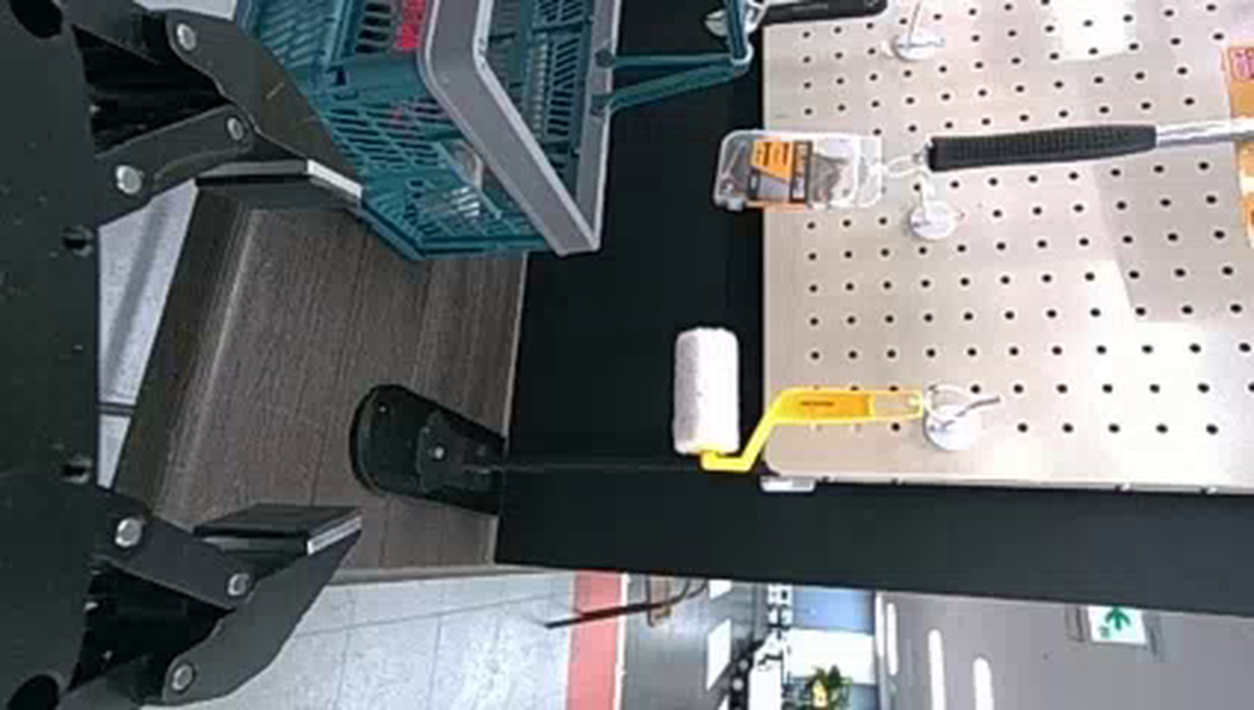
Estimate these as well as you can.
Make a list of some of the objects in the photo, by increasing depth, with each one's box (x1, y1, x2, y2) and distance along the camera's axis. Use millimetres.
- black long-handled tool: [923, 118, 1254, 172]; 417 mm
- yellow paint roller: [671, 328, 926, 473]; 417 mm
- clear plastic hardware package: [713, 130, 884, 210]; 470 mm
- metal pegboard hook: [923, 385, 1003, 453]; 471 mm
- metal pegboard hook: [908, 169, 961, 240]; 517 mm
- metal pegboard hook: [893, 0, 946, 62]; 546 mm
- green exit sign: [1085, 606, 1150, 645]; 4213 mm

